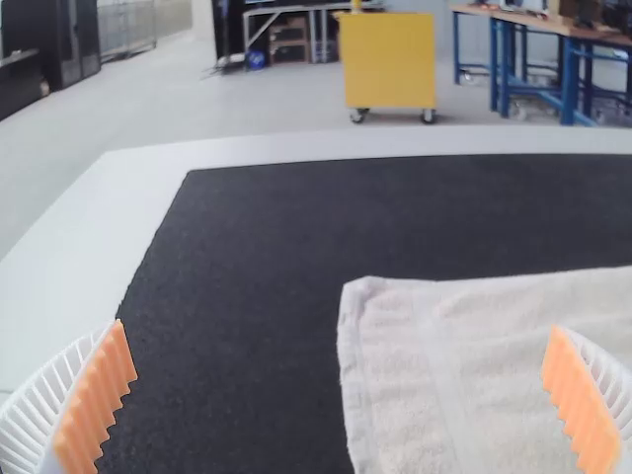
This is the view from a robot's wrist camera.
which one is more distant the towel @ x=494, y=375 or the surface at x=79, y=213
The surface at x=79, y=213.
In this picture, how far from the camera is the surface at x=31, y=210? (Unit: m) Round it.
About 2.59 m.
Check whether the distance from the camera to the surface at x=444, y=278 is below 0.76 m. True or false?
True.
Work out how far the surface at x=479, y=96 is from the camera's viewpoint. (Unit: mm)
About 4331 mm.
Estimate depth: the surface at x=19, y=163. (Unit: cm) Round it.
About 340 cm.
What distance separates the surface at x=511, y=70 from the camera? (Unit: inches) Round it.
About 161 in.
